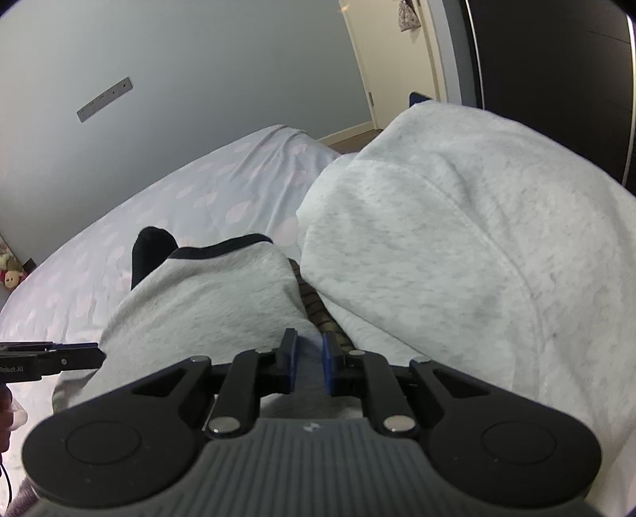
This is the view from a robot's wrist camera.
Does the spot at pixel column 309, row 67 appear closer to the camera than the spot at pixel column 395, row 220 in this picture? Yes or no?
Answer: no
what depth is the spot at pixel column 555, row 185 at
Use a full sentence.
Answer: In this image, the depth of the spot at pixel column 555, row 185 is roughly 13.2 cm.
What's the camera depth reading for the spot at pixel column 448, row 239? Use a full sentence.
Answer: The distance between the camera and the spot at pixel column 448, row 239 comes out to 14.7 cm.
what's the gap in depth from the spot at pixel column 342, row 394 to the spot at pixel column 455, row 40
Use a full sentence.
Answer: The range offset of the spot at pixel column 455, row 40 beyond the spot at pixel column 342, row 394 is 84.5 cm.
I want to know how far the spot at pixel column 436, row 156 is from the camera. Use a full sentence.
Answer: The distance between the lens and the spot at pixel column 436, row 156 is 18.6 cm.
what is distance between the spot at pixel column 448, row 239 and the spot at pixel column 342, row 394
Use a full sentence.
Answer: In the real scene, the spot at pixel column 448, row 239 and the spot at pixel column 342, row 394 are separated by 10.3 cm, point to point.
